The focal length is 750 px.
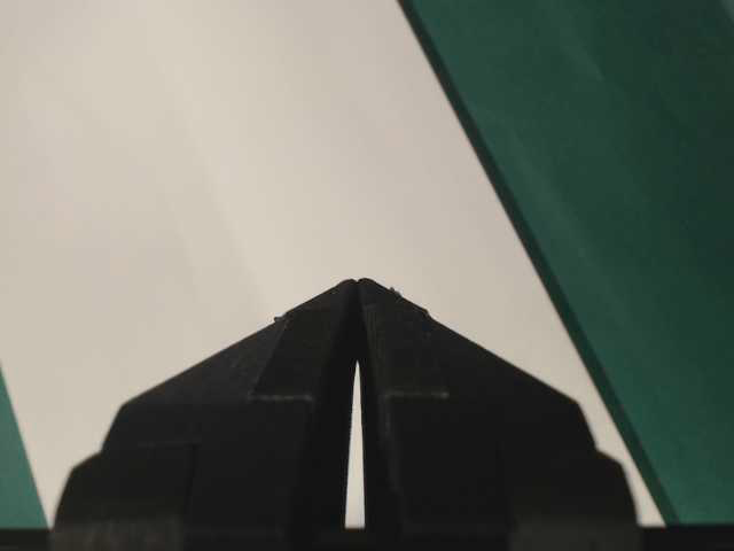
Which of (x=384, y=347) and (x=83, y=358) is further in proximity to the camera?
(x=83, y=358)

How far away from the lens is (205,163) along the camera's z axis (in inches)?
13.08

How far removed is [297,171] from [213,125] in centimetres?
4.5

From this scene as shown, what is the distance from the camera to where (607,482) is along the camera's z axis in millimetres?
72

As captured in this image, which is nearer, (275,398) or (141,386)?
(275,398)

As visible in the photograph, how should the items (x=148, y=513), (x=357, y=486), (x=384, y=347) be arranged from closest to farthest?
1. (x=148, y=513)
2. (x=384, y=347)
3. (x=357, y=486)

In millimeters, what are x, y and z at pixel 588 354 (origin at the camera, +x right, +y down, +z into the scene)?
(95, 28, 312)

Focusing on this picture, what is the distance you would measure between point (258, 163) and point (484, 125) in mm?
104

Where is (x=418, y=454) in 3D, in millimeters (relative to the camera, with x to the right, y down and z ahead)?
(6, 17, 76)

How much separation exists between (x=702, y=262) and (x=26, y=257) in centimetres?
29.2

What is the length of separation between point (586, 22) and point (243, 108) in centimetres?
16.8

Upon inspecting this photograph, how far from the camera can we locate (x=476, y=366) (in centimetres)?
9.7

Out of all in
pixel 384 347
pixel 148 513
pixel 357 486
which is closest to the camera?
pixel 148 513

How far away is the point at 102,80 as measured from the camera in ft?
1.129

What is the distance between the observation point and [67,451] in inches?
11.79

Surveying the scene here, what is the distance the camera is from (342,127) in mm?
336

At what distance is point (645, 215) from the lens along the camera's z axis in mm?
329

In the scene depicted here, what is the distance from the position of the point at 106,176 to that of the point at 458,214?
0.157 meters

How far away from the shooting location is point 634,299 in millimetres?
319

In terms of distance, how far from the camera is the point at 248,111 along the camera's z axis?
0.339 m

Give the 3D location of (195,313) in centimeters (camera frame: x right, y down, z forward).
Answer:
(-7.0, 1.2, 31.5)

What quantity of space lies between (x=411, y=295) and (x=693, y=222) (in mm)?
130
